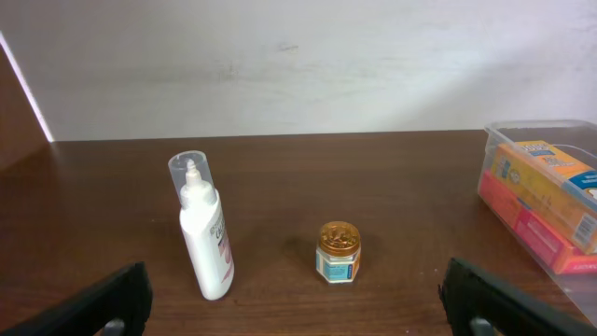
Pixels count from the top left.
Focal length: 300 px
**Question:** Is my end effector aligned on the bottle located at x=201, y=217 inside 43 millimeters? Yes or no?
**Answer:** no

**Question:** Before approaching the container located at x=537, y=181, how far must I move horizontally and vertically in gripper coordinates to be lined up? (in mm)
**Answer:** right by 246, down by 76

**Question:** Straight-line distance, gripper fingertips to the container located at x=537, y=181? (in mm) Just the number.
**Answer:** 328

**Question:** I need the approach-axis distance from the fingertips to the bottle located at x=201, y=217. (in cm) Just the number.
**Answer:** 12.7

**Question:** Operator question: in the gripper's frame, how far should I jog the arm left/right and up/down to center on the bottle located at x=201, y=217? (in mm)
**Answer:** left by 77, down by 69

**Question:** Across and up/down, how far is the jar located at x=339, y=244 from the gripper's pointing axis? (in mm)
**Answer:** right by 37, down by 114

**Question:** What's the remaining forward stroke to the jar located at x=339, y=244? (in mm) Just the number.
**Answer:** 151

